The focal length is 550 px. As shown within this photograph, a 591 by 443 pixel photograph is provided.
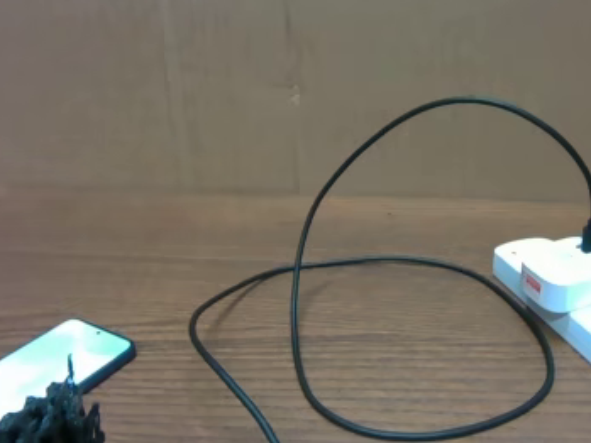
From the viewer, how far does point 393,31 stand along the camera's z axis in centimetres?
56.1

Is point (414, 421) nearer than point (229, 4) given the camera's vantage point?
Yes

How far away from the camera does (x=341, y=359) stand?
386mm

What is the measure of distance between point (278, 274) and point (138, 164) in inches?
11.73

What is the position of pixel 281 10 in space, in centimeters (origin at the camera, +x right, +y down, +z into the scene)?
(-1.2, -22.2, 58.4)

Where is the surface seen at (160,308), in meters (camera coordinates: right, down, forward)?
(-0.108, 0.071, 0.469)

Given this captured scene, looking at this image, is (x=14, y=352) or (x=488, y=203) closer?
(x=14, y=352)

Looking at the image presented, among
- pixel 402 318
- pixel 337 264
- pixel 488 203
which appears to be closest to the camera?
pixel 402 318

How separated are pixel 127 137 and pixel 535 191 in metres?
0.485

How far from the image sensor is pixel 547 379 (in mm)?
340

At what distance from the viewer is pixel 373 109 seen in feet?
1.971

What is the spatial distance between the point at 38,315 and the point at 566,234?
0.480 metres

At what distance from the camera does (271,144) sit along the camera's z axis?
0.650 metres

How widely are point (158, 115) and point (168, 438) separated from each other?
1.399ft

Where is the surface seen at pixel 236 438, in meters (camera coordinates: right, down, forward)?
(-0.034, 0.129, 0.333)

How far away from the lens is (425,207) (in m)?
0.600

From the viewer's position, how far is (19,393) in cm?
38.1

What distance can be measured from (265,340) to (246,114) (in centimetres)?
31.2

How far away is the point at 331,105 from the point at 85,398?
380 mm

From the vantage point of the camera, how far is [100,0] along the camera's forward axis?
0.633m

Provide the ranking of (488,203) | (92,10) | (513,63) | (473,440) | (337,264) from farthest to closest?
(92,10)
(488,203)
(513,63)
(337,264)
(473,440)

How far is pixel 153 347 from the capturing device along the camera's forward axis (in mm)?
422
